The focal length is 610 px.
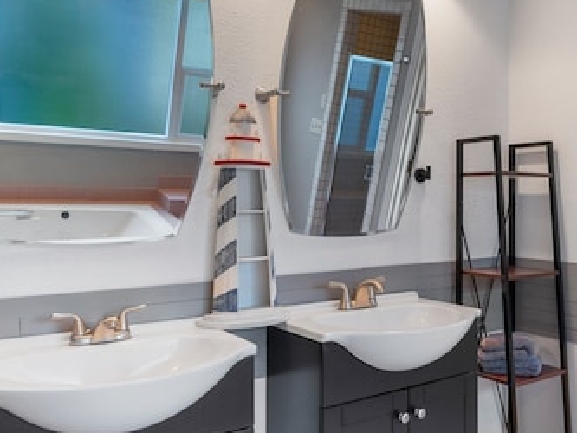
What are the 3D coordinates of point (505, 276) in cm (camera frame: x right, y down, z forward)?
(80, 22, 217)

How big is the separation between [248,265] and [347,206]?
0.45m

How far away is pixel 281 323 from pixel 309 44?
0.93 metres

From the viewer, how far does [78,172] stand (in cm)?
171

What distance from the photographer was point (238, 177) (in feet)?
6.30

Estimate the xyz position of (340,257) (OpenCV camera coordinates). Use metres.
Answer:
(0.19, 0.15, 2.16)

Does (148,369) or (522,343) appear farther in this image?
(522,343)

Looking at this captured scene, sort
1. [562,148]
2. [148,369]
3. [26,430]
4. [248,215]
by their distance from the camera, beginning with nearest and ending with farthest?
1. [26,430]
2. [148,369]
3. [248,215]
4. [562,148]

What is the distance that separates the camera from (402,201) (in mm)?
2279

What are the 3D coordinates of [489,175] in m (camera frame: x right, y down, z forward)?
(0.78, -0.16, 2.28)

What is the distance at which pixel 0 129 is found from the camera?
5.27ft

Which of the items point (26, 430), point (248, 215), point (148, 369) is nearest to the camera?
point (26, 430)

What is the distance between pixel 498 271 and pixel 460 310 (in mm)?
473

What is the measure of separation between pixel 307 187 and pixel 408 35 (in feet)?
2.38

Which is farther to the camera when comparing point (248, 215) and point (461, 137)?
point (461, 137)

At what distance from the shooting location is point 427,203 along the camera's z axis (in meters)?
2.34

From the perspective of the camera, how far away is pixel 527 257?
8.21 ft

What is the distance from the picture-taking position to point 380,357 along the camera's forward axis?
67.9 inches

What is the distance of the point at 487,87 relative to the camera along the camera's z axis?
2.50 metres

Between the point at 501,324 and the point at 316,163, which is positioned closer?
the point at 316,163

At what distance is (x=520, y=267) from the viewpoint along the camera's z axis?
8.24 ft

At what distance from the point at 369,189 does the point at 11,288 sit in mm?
1186

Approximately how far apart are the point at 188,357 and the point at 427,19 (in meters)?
1.55
